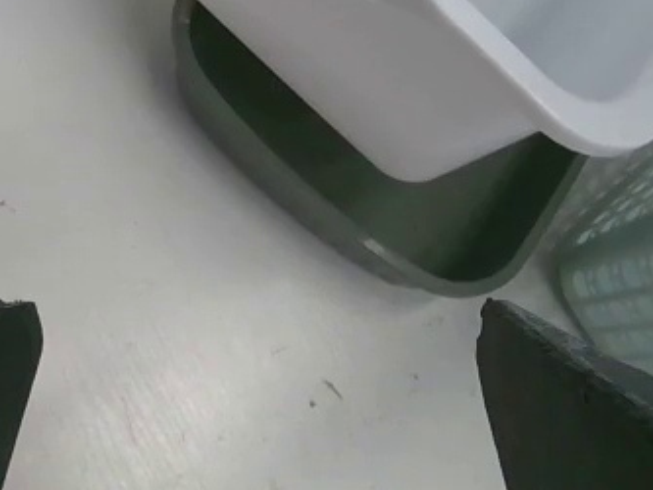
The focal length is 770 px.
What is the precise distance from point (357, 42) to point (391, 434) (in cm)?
24.3

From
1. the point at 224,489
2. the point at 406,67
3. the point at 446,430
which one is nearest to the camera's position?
the point at 406,67

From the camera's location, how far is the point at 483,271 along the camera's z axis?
464 mm

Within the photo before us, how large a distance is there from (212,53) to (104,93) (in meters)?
0.069

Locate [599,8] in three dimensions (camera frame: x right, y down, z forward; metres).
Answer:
(0.145, -0.127, 0.423)

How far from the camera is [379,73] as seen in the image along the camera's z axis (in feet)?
1.127

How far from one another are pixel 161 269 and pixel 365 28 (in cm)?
18.6

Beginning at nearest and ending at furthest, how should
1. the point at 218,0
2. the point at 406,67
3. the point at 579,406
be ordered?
the point at 579,406
the point at 406,67
the point at 218,0

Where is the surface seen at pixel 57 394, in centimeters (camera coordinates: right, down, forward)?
(-14.0, 7.8, 39.0)

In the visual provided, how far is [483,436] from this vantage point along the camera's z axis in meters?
0.495

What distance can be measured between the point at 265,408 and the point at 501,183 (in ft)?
0.747

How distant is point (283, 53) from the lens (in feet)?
1.240

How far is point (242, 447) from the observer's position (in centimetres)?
42.6

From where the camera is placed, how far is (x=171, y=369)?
16.52 inches

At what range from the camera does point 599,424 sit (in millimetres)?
99

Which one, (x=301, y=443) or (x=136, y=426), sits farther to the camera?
(x=301, y=443)

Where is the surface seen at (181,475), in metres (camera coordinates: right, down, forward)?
(-0.078, 0.123, 0.408)

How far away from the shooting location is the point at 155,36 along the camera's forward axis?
466mm

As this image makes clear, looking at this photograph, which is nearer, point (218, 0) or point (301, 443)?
point (218, 0)

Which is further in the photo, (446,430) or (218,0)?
(446,430)

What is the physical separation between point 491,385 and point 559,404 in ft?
0.110

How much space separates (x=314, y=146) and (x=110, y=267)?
0.154 metres

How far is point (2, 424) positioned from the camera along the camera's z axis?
0.429 feet
